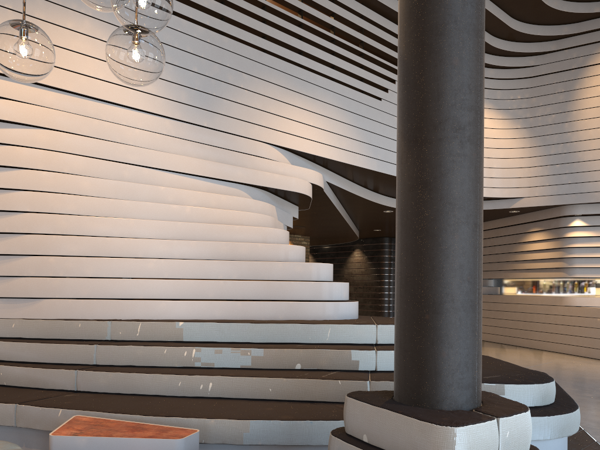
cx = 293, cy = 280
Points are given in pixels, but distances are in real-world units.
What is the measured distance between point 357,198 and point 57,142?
5268mm

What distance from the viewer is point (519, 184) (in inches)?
369

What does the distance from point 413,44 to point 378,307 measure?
524 inches

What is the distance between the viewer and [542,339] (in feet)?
33.9

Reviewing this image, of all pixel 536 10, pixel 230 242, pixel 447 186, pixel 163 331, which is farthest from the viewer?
pixel 536 10

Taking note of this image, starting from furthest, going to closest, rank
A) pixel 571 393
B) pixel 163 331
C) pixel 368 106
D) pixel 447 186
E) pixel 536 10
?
pixel 536 10, pixel 368 106, pixel 571 393, pixel 163 331, pixel 447 186

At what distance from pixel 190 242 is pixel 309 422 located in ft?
7.14

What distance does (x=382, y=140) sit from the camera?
7.51 meters

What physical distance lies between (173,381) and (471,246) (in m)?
2.50

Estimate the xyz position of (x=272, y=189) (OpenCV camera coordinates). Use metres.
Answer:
(-0.25, -1.08, 6.09)

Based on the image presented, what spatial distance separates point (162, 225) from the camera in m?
4.74

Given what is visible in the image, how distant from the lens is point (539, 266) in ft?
33.4

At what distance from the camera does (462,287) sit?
6.99 feet

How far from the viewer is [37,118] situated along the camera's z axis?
14.2ft

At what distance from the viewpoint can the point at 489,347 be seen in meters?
10.8

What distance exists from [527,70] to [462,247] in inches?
346

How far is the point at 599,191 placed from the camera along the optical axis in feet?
28.8

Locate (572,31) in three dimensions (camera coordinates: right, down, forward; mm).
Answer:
(4747, -4240, 8798)

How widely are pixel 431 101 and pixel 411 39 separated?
30 centimetres

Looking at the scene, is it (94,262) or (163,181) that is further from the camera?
(163,181)

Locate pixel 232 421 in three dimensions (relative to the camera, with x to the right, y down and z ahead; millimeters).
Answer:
(-385, 887, 3256)

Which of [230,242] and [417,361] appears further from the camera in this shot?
[230,242]

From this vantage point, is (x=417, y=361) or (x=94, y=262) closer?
(x=417, y=361)
